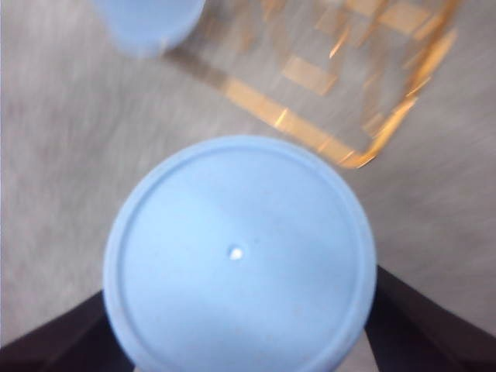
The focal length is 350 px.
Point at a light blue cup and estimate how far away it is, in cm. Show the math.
Pixel: (240, 267)
Opposite edges: (106, 254), (374, 254)
Size in the image = 374 - 106 = 268 px
Actual size ≈ 5.7 cm
Depth = focal length · actual size / size in the image = 350 · 5.7 / 268 = 7.4 cm
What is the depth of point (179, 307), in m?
0.071
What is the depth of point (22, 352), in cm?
6.6
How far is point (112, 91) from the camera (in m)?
0.325
